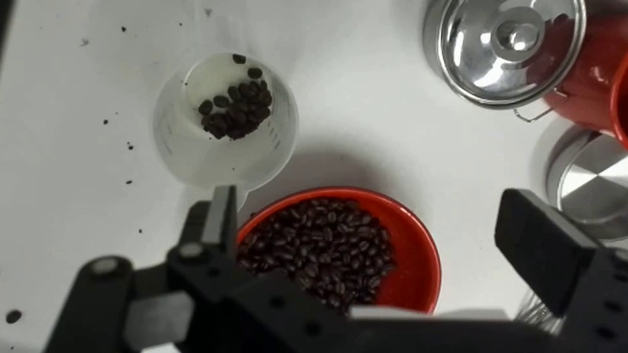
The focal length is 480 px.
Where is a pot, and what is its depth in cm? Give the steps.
Position in the image: (505, 19)
Edge pixels: (433, 1), (577, 54)
Size in pixels = √((577 − 433)² + (54 − 1)²) = 153 px
True size ≈ 9.9 cm
Depth = focal length × true size ÷ size in pixels = 480 × 9.9 ÷ 153 = 31.1 cm
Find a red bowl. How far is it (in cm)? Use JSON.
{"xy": [409, 289], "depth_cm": 38.3}
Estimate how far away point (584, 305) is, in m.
0.09
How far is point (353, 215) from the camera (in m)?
0.37
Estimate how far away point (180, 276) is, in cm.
10.8
